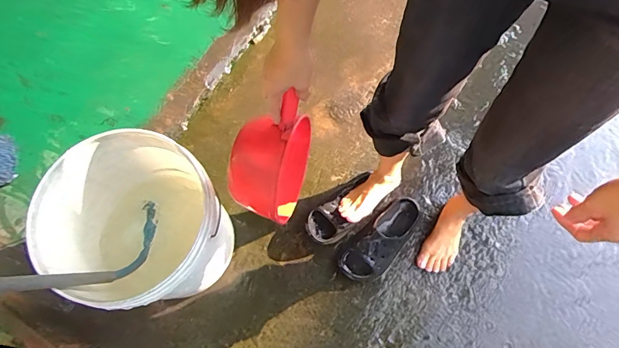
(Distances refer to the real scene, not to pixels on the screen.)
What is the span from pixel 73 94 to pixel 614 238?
3.697 ft

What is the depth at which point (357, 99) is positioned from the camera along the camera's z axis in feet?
3.768

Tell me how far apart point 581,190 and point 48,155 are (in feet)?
4.481

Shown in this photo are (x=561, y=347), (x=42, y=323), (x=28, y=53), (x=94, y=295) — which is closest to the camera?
(x=94, y=295)

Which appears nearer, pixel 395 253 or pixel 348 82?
pixel 395 253

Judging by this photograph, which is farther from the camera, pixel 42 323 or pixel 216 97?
pixel 216 97

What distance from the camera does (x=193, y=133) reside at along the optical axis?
109.6 cm

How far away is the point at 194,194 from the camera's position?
92.4 cm

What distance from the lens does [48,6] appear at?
3.439 feet

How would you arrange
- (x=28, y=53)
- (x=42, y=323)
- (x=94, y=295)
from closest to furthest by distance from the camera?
(x=94, y=295) → (x=42, y=323) → (x=28, y=53)

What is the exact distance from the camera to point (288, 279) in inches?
37.95

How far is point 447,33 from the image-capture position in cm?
49.6

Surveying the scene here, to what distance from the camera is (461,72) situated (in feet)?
1.821

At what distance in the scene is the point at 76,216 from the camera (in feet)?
2.526

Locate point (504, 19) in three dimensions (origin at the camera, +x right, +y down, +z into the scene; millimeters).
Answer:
(247, -196, 499)

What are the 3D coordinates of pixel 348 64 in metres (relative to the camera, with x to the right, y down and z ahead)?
(0.117, -0.329, 1.185)

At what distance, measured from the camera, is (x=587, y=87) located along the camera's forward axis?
0.431 meters

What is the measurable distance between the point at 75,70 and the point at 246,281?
0.702m

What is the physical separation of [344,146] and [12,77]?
0.872 meters

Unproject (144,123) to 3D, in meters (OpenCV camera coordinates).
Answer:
(-0.448, -0.138, 1.069)

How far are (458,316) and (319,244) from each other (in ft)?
1.210

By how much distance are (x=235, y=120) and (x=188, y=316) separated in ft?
1.743

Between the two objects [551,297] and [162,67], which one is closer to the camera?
[551,297]
